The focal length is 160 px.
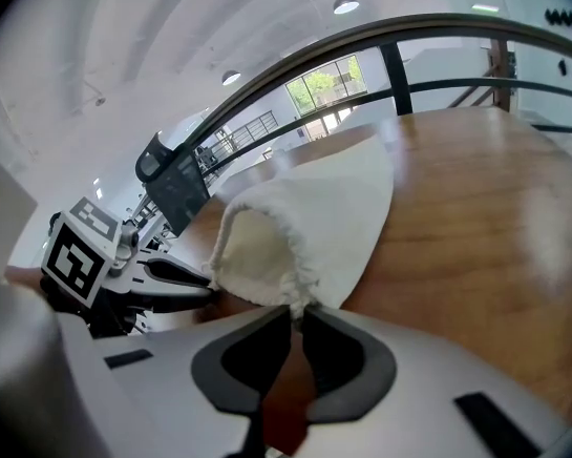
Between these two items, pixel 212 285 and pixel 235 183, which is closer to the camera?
pixel 212 285

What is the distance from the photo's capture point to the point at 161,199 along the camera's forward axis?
33.47 inches

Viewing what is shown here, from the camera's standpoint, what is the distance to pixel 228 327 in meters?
0.072

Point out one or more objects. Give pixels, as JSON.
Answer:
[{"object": "bag", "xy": [314, 223]}]

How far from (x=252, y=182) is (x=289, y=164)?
0.410ft

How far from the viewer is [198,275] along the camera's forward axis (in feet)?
0.675

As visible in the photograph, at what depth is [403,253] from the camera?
0.117 metres

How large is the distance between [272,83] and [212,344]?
2.275 feet

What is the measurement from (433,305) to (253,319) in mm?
123

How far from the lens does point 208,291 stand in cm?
18.8

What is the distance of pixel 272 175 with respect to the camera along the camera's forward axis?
0.402 metres

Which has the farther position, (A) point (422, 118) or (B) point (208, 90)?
(B) point (208, 90)

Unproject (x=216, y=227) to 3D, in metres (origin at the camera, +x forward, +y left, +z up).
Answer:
(0.366, 0.166, 0.003)

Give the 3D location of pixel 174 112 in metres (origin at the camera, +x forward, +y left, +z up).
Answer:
(3.298, 3.131, 3.170)

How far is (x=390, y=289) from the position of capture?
0.106 m

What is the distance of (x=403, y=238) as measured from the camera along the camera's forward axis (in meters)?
0.125

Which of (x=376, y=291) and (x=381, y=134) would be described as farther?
(x=381, y=134)

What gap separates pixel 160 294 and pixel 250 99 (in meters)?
0.692
